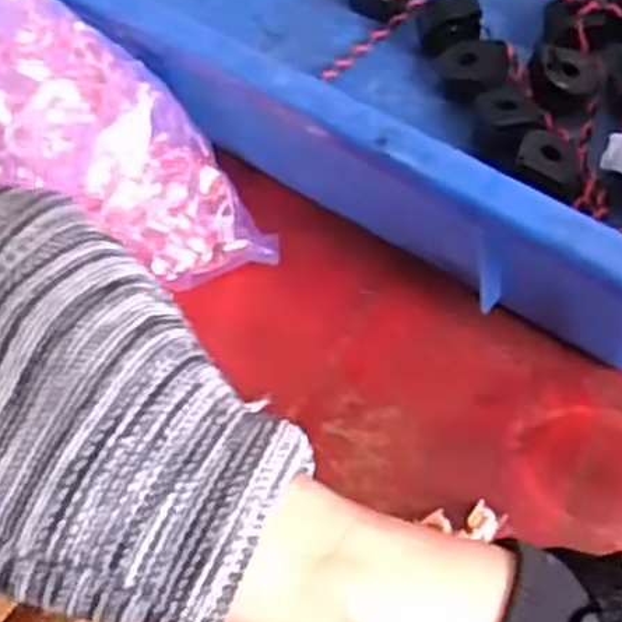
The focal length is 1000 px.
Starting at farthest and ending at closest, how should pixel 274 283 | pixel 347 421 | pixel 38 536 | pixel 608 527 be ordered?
1. pixel 274 283
2. pixel 347 421
3. pixel 608 527
4. pixel 38 536

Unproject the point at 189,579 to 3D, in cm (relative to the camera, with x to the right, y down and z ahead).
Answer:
(-2.0, 4.4, 16.9)

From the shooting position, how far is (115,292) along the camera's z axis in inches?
7.34

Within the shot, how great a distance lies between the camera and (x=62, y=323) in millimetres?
179

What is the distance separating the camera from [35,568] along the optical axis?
0.173 metres

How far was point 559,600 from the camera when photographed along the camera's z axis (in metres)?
0.193

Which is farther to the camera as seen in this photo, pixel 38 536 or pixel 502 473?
pixel 502 473

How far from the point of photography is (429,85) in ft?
1.326

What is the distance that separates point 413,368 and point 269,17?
18.4cm

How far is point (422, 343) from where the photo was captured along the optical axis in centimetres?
34.2

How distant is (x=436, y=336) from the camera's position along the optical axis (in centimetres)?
34.2

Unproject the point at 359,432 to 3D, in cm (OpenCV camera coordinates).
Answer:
(1.6, 3.9, 32.5)

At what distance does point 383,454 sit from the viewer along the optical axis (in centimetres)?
32.0

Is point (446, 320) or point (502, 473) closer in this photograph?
point (502, 473)

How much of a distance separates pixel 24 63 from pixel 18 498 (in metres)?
0.171

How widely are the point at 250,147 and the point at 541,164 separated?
0.348 ft

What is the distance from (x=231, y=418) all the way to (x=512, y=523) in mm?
141

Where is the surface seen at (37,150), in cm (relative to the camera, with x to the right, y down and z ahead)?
(-8.0, -4.8, 30.2)

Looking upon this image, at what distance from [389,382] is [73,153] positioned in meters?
0.124

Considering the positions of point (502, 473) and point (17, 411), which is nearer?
point (17, 411)

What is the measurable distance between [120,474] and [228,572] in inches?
0.95

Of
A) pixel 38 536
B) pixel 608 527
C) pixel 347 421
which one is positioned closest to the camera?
pixel 38 536

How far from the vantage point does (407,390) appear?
0.332m
